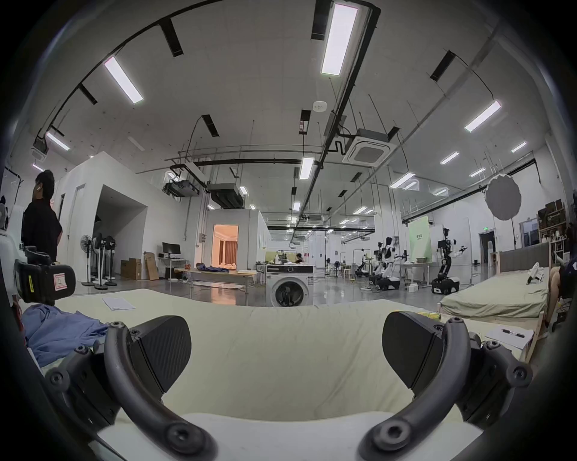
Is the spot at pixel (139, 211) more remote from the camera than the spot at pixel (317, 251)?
no

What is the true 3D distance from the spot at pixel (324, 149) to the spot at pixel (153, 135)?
approximately 6.54 m

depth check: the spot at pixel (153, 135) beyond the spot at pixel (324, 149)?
yes

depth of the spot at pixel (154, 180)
approximately 6.63 m

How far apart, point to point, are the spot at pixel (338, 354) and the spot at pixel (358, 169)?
approximately 8.68 m

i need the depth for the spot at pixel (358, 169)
approximately 7.70 m

